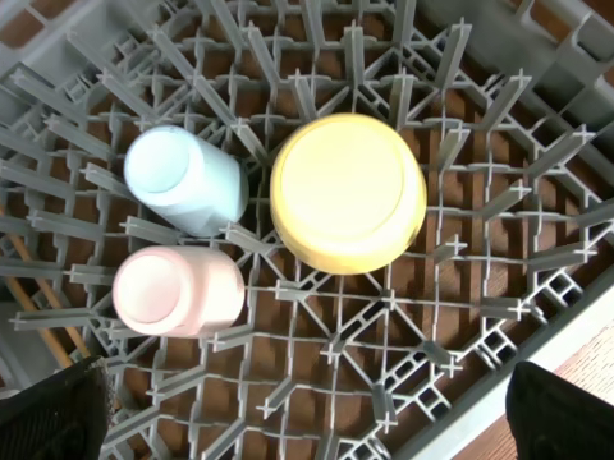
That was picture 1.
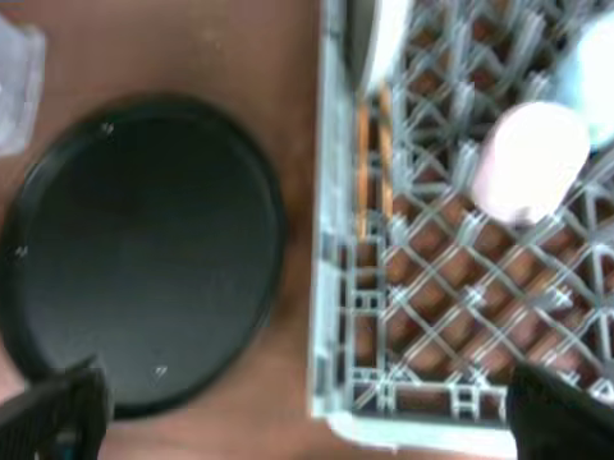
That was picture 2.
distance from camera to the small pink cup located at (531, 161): 27.7 cm
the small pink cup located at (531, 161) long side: 10.1 cm
